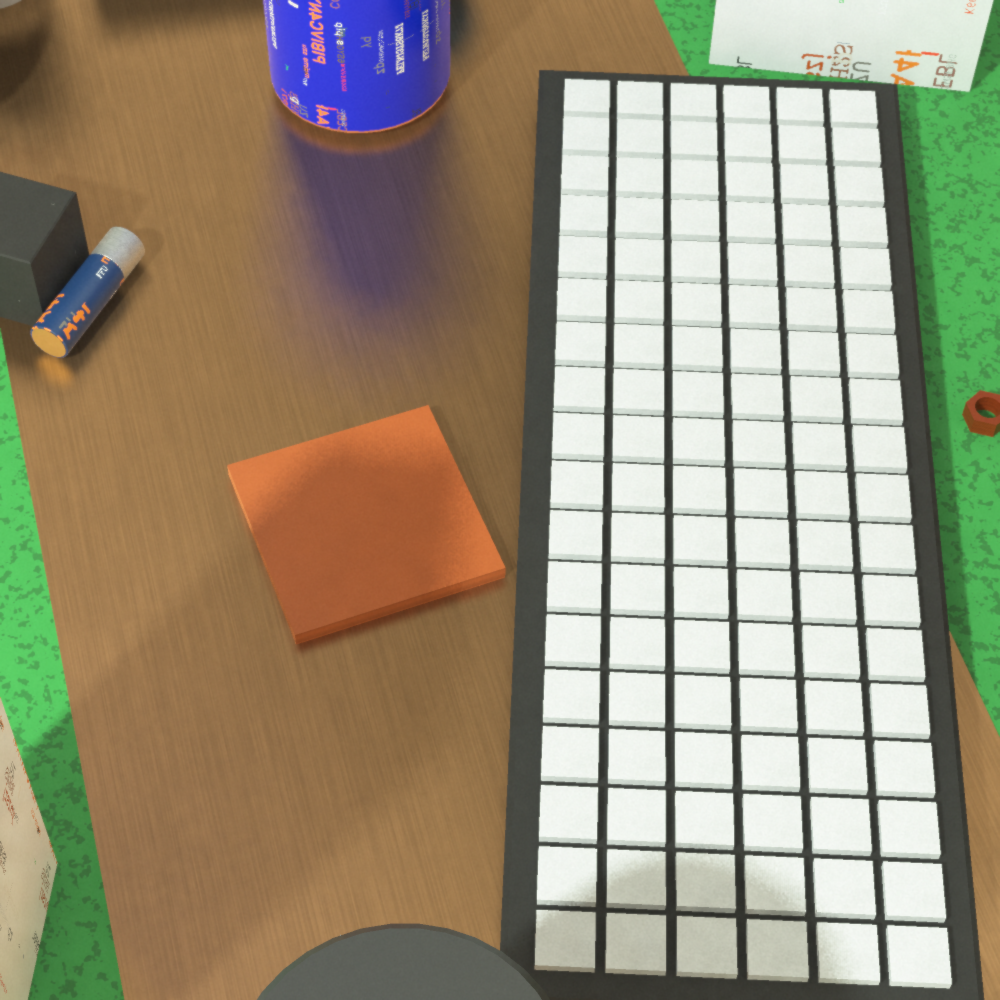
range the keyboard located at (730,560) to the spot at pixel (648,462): 1.7in
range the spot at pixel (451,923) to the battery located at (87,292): 9.9in
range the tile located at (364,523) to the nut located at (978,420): 7.9in
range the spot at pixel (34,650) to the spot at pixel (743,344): 9.7in
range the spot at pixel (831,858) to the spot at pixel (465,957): 6.6in
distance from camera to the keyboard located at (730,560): 25.7in
